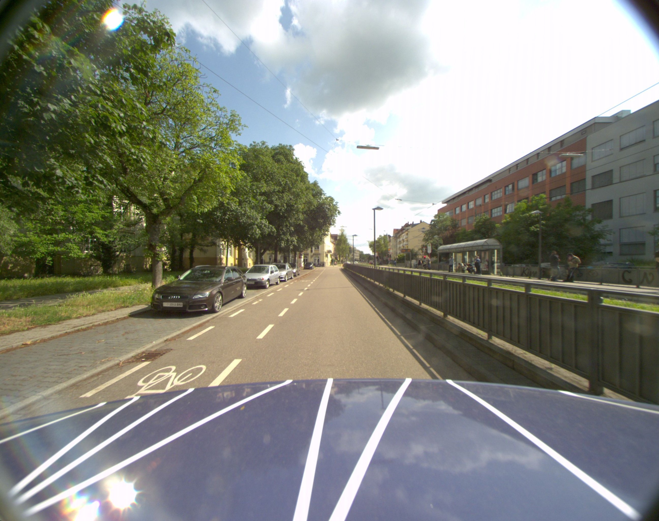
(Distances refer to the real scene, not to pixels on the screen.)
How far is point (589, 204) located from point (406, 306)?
47.7 metres

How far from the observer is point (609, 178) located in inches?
1398

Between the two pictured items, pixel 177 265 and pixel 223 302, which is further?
pixel 177 265

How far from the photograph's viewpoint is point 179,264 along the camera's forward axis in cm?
3362

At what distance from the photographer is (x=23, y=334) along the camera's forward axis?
17.0 feet

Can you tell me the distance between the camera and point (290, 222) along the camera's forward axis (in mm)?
21730

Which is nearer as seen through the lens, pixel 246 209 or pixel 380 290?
pixel 380 290

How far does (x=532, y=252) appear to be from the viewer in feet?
91.9

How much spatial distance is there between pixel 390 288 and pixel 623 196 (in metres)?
44.0

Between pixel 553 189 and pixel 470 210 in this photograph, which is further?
pixel 470 210

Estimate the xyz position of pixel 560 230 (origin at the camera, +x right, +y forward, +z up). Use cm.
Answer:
(2672, 2688, 380)

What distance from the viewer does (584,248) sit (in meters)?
26.4

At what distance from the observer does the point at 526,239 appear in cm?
2878

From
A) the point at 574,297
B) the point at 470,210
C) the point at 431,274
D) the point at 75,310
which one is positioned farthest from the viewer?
the point at 470,210

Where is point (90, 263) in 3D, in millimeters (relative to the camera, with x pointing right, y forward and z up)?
(-25968, 25027, -67)

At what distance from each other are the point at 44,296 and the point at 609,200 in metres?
57.5

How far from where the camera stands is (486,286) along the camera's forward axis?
14736 millimetres

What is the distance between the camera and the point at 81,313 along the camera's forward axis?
261 inches

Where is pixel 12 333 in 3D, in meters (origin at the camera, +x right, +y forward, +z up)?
(-7.15, 5.20, -1.58)

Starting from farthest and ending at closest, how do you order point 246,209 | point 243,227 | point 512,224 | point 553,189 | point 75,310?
point 553,189
point 512,224
point 243,227
point 246,209
point 75,310

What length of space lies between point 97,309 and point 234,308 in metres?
4.17

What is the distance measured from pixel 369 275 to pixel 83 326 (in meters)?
13.0

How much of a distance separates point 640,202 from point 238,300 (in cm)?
4870
